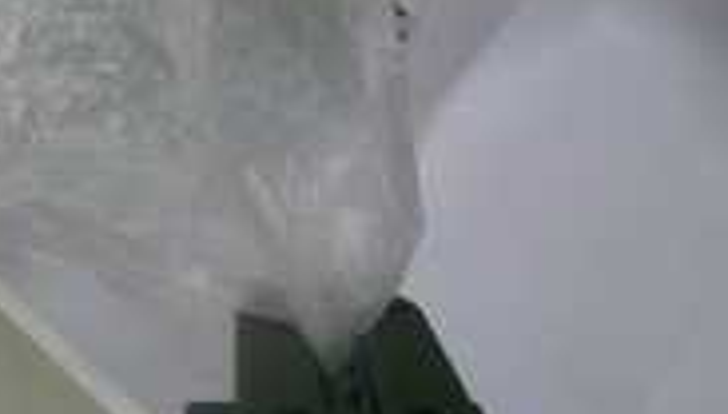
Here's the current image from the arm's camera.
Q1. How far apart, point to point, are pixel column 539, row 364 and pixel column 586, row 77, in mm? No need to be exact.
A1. 153

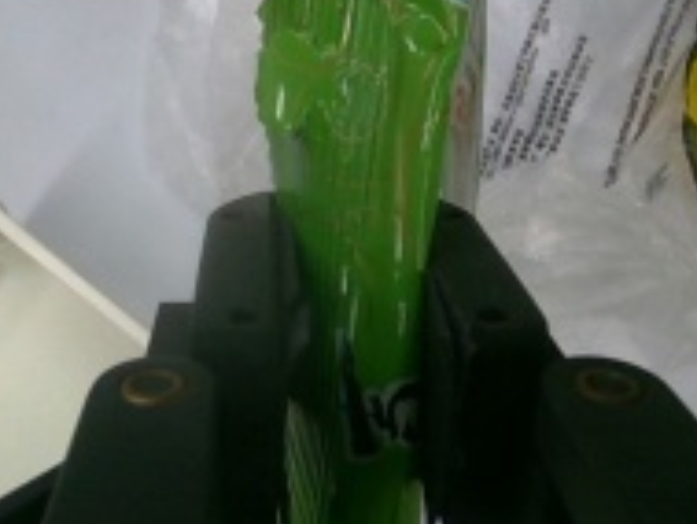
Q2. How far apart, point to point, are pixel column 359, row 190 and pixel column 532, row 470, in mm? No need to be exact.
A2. 34

